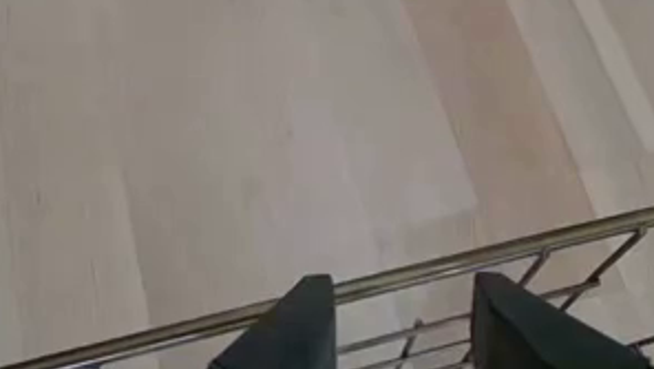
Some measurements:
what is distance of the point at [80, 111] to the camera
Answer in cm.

It's roughly 30.6 cm from the lens.

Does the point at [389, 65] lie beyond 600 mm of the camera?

no

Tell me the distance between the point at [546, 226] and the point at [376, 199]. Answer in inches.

I get 2.9 in.

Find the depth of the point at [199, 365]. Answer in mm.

271 mm, roughly.

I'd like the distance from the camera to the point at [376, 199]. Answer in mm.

Around 301 mm.

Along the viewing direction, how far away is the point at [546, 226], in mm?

Somewhere near 302 mm.

